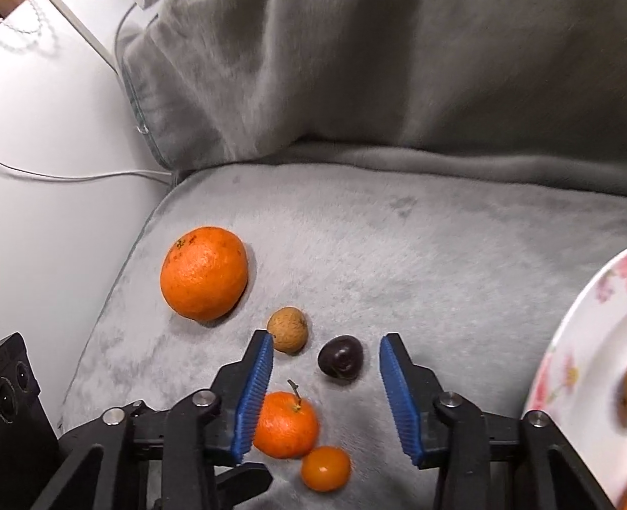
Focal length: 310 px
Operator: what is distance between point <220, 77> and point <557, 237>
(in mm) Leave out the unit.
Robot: 277
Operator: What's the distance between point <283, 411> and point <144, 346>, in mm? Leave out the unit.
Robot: 191
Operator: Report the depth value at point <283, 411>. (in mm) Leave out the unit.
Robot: 138
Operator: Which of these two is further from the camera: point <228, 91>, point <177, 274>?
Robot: point <228, 91>
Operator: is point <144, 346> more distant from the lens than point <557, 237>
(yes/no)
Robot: Yes
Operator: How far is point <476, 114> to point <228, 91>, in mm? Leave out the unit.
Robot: 200
